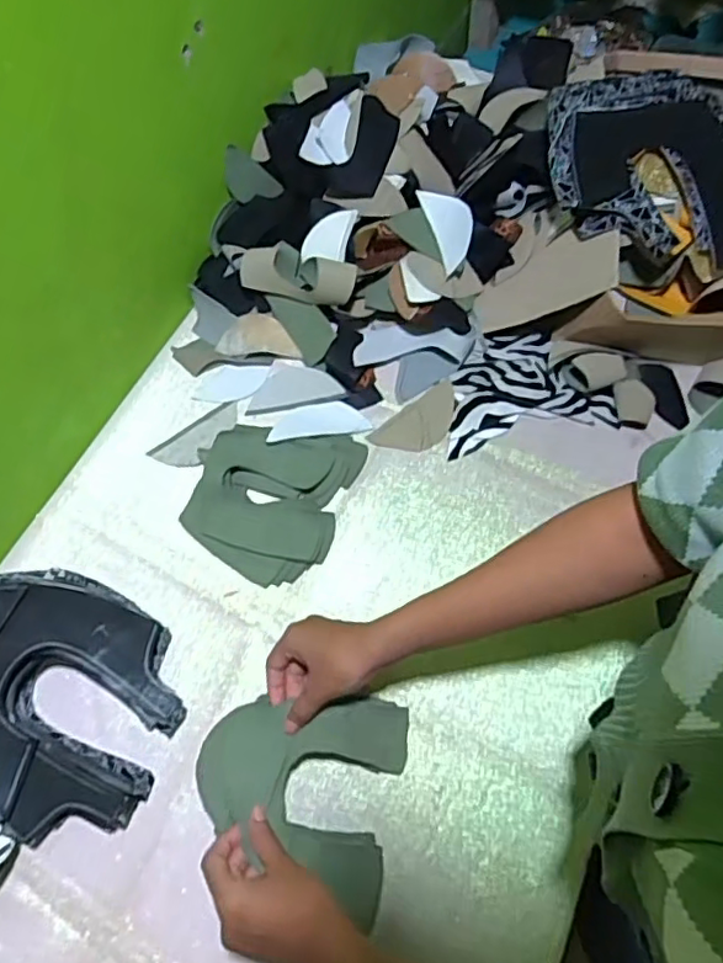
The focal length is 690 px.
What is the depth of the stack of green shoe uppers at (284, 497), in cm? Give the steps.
Endpoints: (328, 436), (263, 588)
True span ≈ 16.7 cm
Apparent span = √((328 − 263)² + (588 − 436)²) = 165 px
Distance = focal length × true span / apparent span = 690 × 16.7 / 165 = 69.8 cm
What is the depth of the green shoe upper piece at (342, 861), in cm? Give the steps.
Endpoints: (365, 697), (365, 934)
True span ≈ 19.8 cm
Apparent span = 934 − 697 = 237 px
Distance = focal length × true span / apparent span = 690 × 19.8 / 237 = 57.6 cm
